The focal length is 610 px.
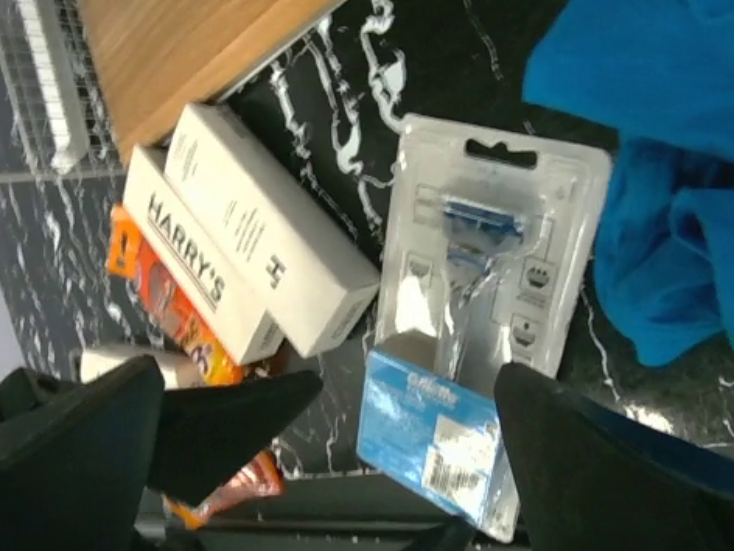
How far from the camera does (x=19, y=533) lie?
7.8 centimetres

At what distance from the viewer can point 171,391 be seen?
0.714ft

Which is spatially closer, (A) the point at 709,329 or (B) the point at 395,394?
(A) the point at 709,329

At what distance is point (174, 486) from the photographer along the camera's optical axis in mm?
231

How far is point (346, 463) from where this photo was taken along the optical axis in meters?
0.389

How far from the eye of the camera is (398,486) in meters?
0.367

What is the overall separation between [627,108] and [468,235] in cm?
9.1

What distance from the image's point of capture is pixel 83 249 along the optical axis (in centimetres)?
59.2

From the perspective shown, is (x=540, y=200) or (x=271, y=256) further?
(x=271, y=256)

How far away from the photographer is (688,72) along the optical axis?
0.195 m

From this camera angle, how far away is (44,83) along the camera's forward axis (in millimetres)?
525

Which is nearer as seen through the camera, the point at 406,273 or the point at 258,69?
the point at 406,273

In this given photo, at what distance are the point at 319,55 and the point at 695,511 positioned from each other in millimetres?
313

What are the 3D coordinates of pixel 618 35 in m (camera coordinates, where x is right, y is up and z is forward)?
(0.083, 0.080, 0.209)

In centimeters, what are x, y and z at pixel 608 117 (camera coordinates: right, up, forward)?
(8.2, 5.4, 21.4)

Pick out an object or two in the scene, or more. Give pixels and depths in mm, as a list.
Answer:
- card [478, 336]: 304 mm

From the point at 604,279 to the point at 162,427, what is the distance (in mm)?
181

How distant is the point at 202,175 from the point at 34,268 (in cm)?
44.0
